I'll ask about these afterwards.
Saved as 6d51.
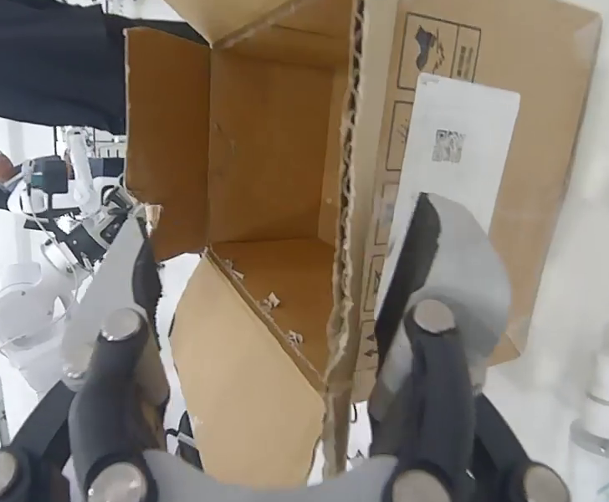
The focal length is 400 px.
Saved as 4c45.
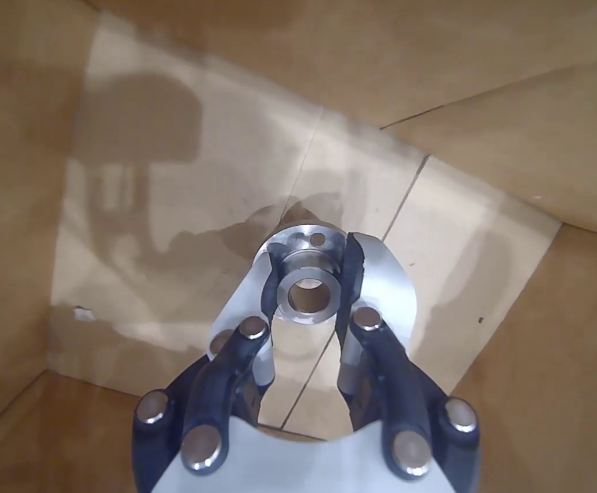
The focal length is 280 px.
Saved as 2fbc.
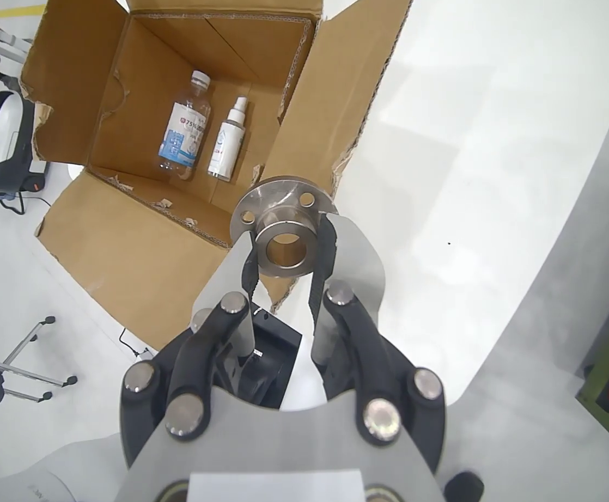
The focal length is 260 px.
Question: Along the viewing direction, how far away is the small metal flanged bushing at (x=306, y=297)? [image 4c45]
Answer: Roughly 13.3 centimeters.

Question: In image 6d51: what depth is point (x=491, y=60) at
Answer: About 18.9 centimeters.

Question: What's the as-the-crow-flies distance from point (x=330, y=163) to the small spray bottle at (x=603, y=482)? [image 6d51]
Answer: Best guess: 40.1 centimeters.

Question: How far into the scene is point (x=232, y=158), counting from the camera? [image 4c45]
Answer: Somewhere near 15.1 centimeters.

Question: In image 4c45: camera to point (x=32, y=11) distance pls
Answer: 9.7 centimeters.

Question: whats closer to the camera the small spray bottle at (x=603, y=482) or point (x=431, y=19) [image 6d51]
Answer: Pretty sure it's point (x=431, y=19).

